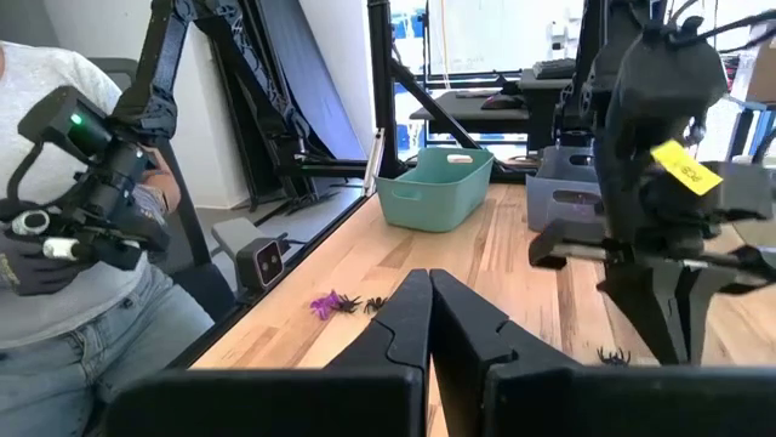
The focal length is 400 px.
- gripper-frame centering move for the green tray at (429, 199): right by 0.037 m and down by 0.111 m
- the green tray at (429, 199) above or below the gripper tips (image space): above
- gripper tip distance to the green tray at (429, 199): 0.440 m
